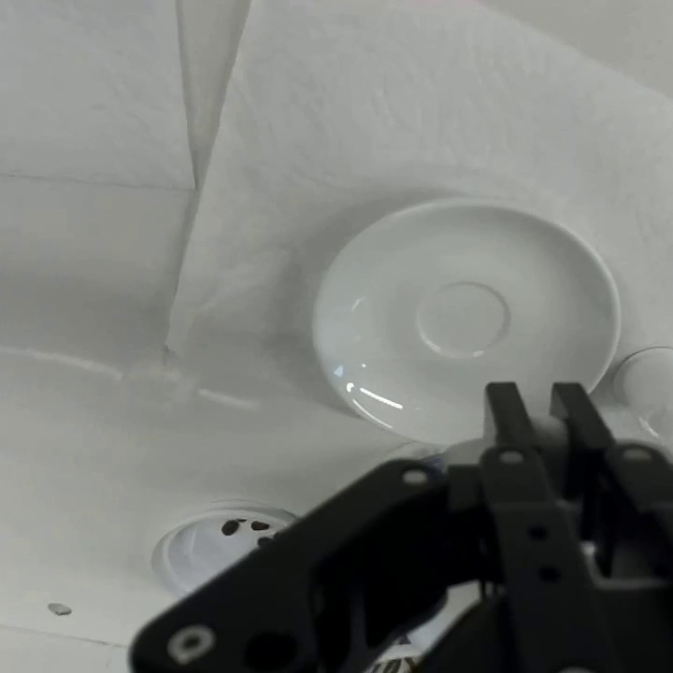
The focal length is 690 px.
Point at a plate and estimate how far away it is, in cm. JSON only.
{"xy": [464, 252], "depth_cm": 26.4}
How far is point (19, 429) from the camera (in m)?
0.34
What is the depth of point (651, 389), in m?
0.30
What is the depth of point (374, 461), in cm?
34.3
